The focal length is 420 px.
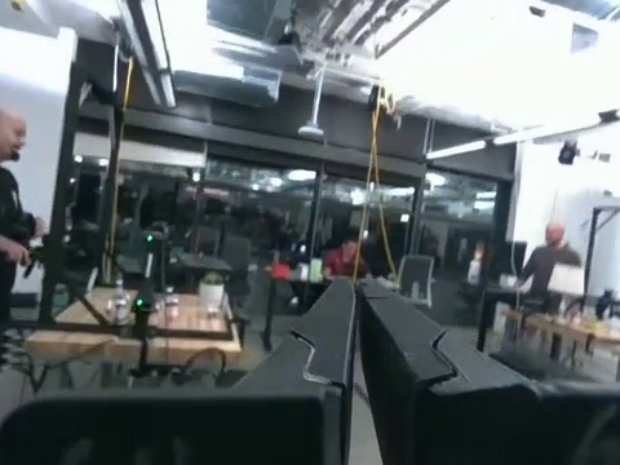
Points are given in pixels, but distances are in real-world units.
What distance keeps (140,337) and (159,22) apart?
2854 mm

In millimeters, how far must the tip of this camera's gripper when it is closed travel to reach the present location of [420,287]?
5363

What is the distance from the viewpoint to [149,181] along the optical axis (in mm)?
4763

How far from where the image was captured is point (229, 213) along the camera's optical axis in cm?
488.8

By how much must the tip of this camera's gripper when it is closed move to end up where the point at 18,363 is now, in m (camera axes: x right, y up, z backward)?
(-1.105, -0.473, -1.486)

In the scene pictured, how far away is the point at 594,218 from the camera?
4.671 m

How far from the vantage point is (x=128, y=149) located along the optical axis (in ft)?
15.671

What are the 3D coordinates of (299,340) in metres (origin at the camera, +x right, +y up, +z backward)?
(-0.002, -0.019, -0.073)

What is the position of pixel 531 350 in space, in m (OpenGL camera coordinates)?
(1.982, -1.057, -3.679)

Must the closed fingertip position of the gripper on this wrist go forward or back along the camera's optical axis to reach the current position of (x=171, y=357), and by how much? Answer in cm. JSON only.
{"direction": "forward", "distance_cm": 150.2}

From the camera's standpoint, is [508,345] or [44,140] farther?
[508,345]

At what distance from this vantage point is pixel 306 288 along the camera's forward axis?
4.488 meters

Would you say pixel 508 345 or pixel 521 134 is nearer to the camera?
pixel 508 345

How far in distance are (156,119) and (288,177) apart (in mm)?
1639

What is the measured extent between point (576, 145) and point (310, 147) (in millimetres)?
3226

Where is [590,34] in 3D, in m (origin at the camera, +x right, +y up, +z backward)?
(2.374, 1.676, -3.436)

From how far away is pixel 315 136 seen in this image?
203.63 inches

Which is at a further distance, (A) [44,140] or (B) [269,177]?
(B) [269,177]

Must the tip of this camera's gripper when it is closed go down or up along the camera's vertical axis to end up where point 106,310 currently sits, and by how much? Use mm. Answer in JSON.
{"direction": "down", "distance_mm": 335}

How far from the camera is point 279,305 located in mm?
4752

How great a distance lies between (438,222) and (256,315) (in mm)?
2570

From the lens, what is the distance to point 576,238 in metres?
4.774

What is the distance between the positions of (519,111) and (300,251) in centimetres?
311.1

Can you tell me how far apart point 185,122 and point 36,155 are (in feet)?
6.934

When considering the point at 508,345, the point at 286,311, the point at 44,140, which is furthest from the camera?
the point at 286,311

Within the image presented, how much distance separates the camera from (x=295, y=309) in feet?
15.724

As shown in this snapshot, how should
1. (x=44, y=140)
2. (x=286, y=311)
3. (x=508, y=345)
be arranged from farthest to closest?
(x=286, y=311)
(x=508, y=345)
(x=44, y=140)
